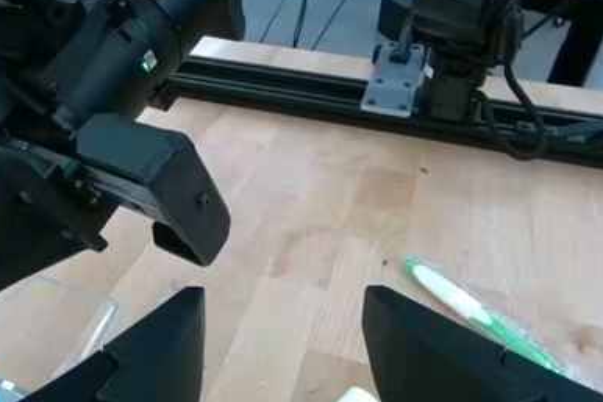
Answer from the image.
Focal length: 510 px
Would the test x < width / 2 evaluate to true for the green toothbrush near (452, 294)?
no
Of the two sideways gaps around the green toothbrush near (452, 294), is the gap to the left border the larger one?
yes
